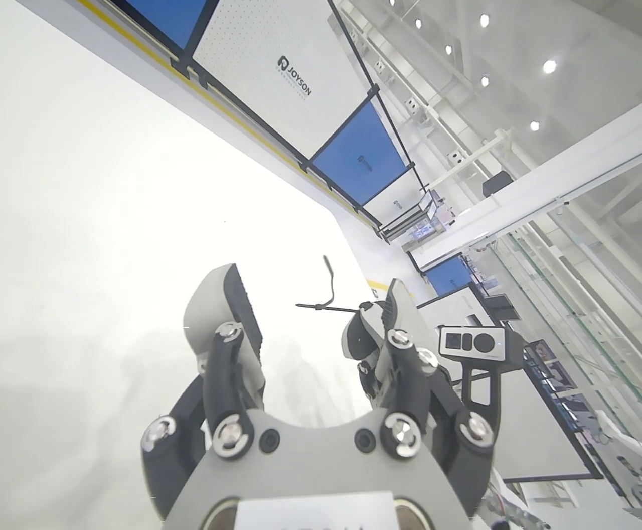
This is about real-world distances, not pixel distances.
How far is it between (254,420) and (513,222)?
12.685ft

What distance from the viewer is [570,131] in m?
2.72

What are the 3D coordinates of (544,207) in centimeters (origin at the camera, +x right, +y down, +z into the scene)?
(272.0, -86.0, 264.7)

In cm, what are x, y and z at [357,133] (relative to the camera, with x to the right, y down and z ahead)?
(44.8, -159.2, 246.0)

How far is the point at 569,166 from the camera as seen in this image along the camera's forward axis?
2.37 metres

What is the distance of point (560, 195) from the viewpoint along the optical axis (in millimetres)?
2444

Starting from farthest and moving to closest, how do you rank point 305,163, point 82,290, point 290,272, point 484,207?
point 484,207 → point 305,163 → point 290,272 → point 82,290

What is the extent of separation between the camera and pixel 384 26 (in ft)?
14.23

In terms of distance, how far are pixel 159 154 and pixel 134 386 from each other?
0.892 feet

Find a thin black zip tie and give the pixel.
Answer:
[325, 306]

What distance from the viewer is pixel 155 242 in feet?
0.73

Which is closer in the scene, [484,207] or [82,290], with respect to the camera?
[82,290]

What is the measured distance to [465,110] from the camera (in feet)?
13.45

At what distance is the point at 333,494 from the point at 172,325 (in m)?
0.20

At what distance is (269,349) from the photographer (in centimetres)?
26.7

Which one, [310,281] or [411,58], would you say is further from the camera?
[411,58]

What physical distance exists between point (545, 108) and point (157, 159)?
4618 millimetres

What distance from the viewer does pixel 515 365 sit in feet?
0.63
